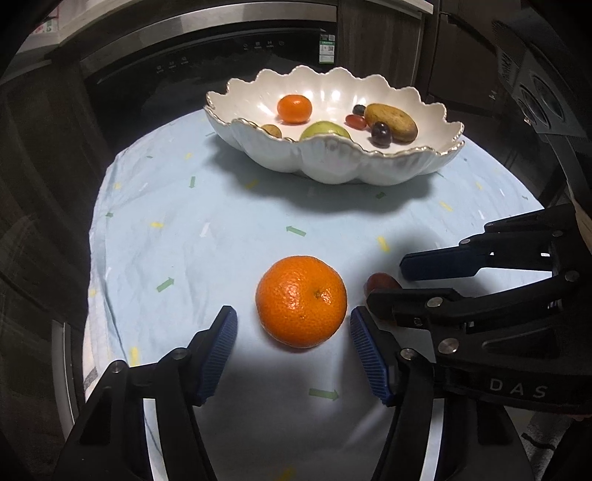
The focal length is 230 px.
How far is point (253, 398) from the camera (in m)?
0.100
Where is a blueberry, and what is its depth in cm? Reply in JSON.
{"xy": [381, 134], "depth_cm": 21.8}
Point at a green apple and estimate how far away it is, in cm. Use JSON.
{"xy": [323, 125], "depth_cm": 16.9}
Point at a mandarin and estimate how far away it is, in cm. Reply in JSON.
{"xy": [300, 298], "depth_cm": 9.8}
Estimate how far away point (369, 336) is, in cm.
8.8
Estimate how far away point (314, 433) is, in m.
0.089
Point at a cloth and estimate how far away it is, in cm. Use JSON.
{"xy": [185, 211], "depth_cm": 17.8}
